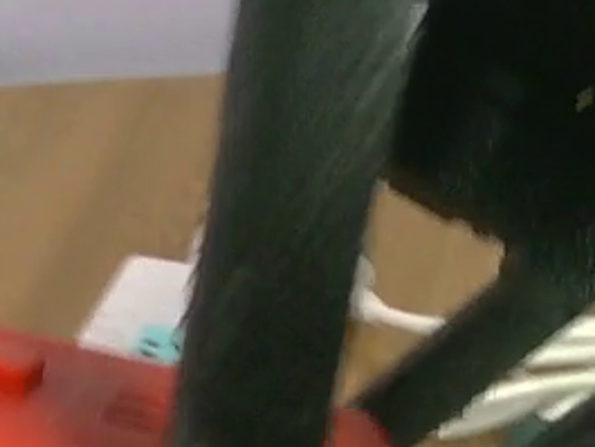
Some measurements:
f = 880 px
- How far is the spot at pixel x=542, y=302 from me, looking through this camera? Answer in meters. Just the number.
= 0.125
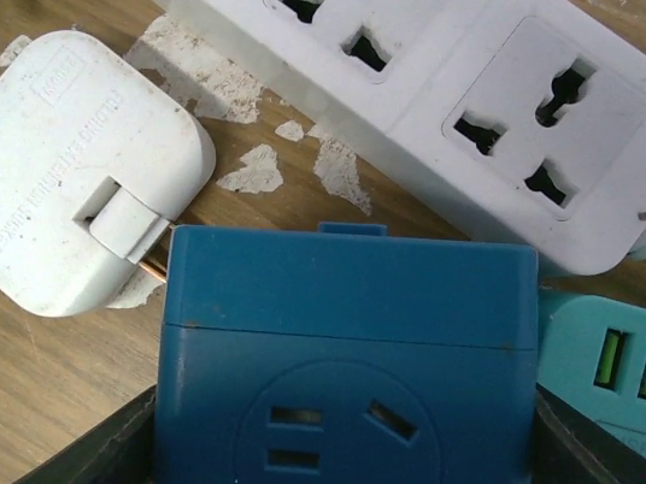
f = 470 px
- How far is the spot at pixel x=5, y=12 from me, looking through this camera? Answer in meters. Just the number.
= 0.141
